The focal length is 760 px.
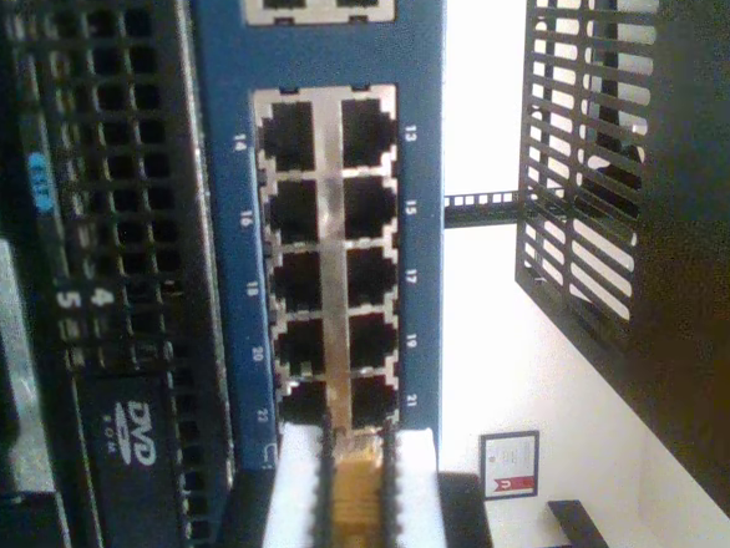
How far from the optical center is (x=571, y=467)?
3.911 meters

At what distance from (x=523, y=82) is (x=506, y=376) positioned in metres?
3.179

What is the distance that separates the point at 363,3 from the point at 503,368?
3.585 m

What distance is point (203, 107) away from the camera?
13.4cm

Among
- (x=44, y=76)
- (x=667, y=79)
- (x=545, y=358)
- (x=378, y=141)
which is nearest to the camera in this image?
(x=44, y=76)

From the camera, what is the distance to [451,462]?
147.54 inches

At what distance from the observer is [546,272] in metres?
0.572

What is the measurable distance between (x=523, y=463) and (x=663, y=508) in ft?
2.284

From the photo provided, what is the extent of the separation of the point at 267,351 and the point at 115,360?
0.030 meters

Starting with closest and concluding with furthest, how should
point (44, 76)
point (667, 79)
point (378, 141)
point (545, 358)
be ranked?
point (44, 76) < point (378, 141) < point (667, 79) < point (545, 358)

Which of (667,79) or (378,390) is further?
(667,79)

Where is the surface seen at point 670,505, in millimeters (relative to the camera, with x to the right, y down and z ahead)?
(1478, 1118, 3693)

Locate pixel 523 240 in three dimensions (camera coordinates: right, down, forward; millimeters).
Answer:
(130, -27, 622)

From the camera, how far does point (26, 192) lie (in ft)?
0.403

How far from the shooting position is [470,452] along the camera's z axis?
3760 mm

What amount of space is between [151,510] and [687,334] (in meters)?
0.290

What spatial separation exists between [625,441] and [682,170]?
3.851m

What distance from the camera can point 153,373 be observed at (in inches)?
5.47

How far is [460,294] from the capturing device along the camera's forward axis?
10.678 feet

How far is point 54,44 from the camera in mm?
119

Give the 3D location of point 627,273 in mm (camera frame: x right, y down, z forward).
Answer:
(145, 0, 422)

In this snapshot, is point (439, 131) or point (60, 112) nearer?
point (60, 112)
